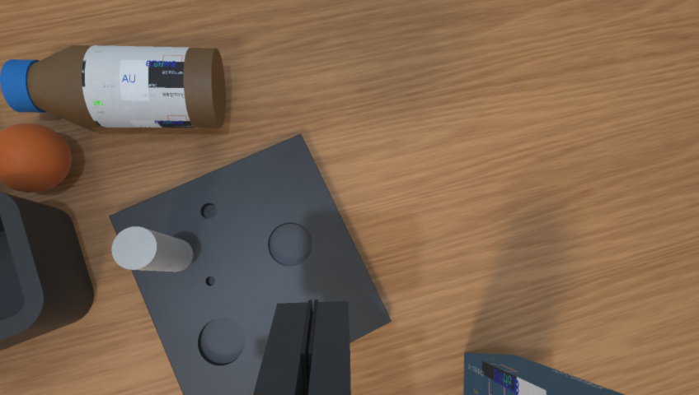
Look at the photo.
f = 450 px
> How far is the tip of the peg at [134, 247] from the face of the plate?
6.7 centimeters
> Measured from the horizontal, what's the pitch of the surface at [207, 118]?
70 degrees
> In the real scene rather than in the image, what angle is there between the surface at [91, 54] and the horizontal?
25 degrees
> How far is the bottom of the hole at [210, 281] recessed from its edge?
0.7 centimeters
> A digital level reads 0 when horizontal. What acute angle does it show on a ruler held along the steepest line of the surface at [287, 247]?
0 degrees
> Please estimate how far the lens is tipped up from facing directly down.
12 degrees
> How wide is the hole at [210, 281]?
0.6 centimeters
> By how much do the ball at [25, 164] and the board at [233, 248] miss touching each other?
3.3 centimeters
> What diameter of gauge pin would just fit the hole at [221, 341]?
2.7 centimeters
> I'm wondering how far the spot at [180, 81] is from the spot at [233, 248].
10.0 centimeters
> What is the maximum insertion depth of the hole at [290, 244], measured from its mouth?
0.6 centimeters
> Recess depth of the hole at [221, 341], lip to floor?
0.7 centimeters
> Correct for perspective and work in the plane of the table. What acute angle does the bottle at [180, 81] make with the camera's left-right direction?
2 degrees
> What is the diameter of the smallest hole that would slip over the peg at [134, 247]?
1.9 centimeters
